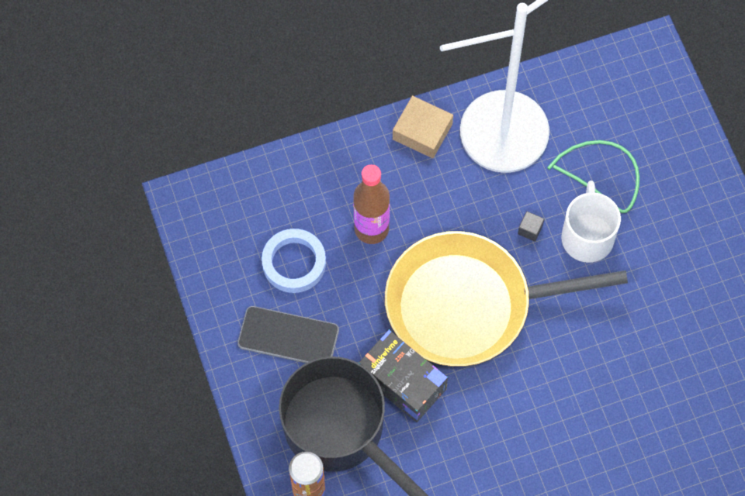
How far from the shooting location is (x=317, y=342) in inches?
123.88

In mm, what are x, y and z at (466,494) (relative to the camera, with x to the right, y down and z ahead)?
(154, 403, 3057)

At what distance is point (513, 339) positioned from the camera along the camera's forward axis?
3109 mm

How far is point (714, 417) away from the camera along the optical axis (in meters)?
3.10

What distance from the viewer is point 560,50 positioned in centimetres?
335.8

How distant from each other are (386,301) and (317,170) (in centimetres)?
28.9

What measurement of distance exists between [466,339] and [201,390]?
1.09 metres

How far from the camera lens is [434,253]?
319.9 cm

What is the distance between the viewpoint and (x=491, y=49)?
440.5cm

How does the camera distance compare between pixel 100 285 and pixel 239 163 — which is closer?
pixel 239 163

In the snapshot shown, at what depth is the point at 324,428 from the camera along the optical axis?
3095mm

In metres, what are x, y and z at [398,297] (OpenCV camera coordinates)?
(0.044, 0.083, 3.171)

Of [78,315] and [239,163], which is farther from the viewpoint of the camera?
[78,315]

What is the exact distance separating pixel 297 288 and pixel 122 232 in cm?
115.6

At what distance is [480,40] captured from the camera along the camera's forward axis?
2908mm

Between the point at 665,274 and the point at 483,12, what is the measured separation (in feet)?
4.61

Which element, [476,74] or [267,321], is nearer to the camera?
[267,321]
